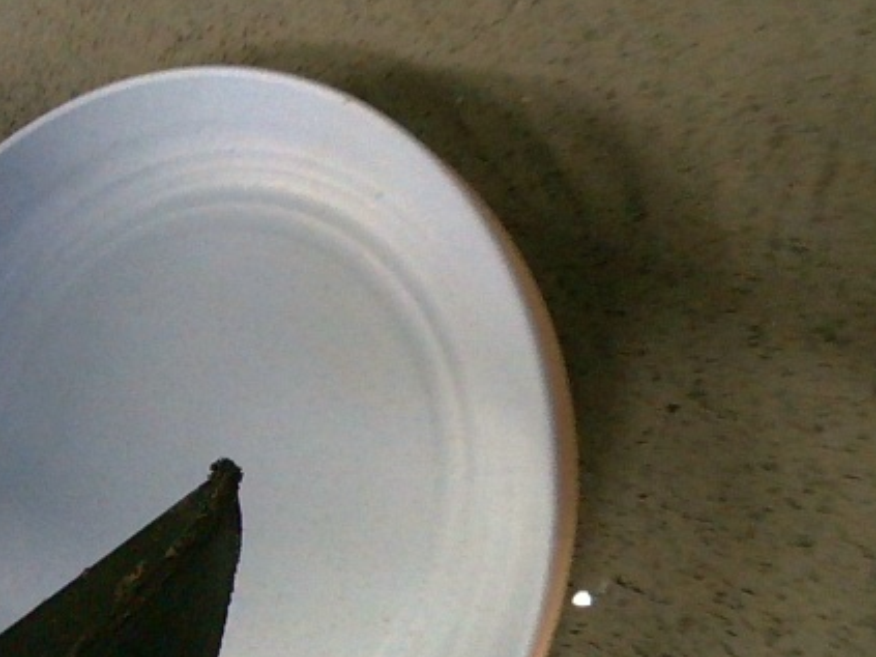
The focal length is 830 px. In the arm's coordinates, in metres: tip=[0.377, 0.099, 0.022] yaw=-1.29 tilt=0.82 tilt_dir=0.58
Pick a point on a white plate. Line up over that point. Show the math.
White plate: pixel (206, 264)
Going straight down, the gripper lands at: (672, 516)
Gap right in the image ≈ -0.133 m
Gap up in the image ≈ 0.072 m
Image right, in the arm's axes = (cos(yaw), sin(yaw)) = (cos(-1.29), sin(-1.29)) = (0.277, -0.961)
Image up, in the arm's axes = (-sin(yaw), cos(yaw)) = (0.961, 0.277)
Move = gap right · image right + gap up · image up = -0.133 · (0.277, -0.961) + 0.072 · (0.961, 0.277) = (0.032, 0.148) m
Target = tip + move = (0.377, 0.099) + (0.032, 0.148) = (0.409, 0.247) m
Distance to move = √(0.032² + 0.148²) = 0.151 m
Already lined up (within 0.02 m)? 0.151 ≥ 0.02, so no
